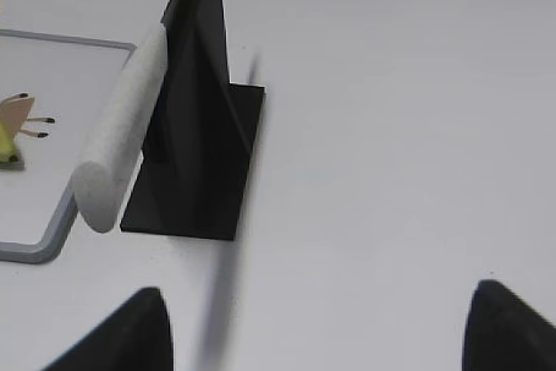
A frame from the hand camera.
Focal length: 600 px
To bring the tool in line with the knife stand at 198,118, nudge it left.
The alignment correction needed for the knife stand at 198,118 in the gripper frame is 0.077 metres to the left and 0.038 metres down.
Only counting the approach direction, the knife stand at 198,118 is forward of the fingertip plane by 0.287 metres.
